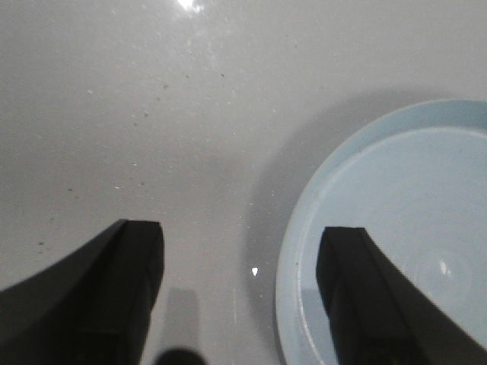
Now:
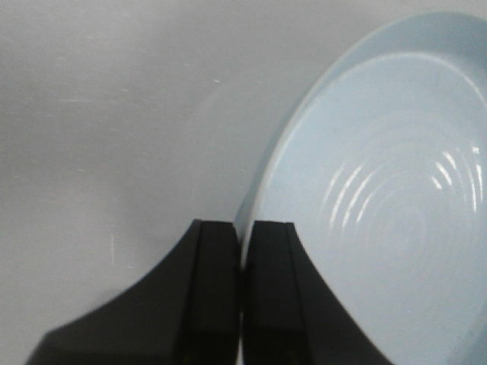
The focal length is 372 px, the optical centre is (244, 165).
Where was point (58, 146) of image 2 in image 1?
[345, 135]
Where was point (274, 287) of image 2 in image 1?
on the gripper
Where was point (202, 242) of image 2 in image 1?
on the gripper
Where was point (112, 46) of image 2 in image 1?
[392, 59]
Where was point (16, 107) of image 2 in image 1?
[320, 103]
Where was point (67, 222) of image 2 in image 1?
[346, 198]
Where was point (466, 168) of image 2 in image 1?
out of view
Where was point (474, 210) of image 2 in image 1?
out of view
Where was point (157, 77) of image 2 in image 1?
[425, 85]
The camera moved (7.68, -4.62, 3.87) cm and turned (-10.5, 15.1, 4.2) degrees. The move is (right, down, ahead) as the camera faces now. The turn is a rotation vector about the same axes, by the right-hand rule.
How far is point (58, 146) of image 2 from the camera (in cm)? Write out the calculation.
In image 1: (345, 135)
Lens distortion: small
Without the rotation = (345, 135) rotated by (10.5, -15.1, -4.2) degrees = (241, 63)
Parallax in x = 241 − 58 = 183 px
Pixels from centre = 241 − 244 = -3 px
Depth = (focal length × move right − pixels from centre × move ahead) ÷ parallax = (372 × 7.68 − (-3) × 3.87) ÷ 183 = (2856.96 − (-11.61)) ÷ 183 = 2868.57 ÷ 183 = 15.7 cm
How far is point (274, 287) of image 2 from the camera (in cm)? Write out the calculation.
In image 1: it moves with the camera, so can't triangulate
Depth by eye ≈ 8.3 cm
